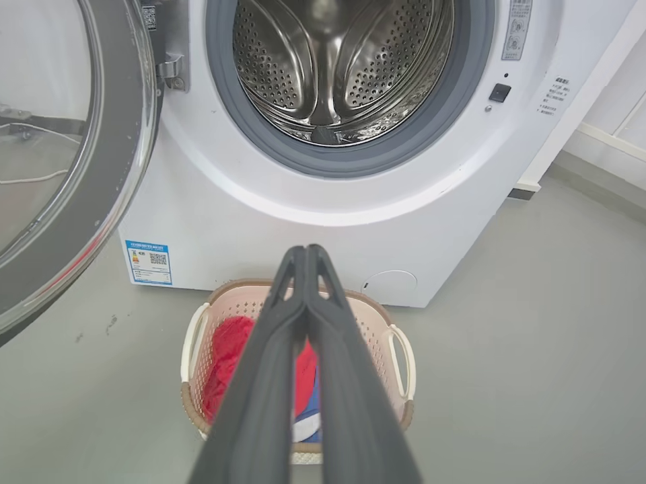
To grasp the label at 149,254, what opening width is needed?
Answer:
6.9 centimetres
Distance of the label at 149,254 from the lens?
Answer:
57.1 centimetres
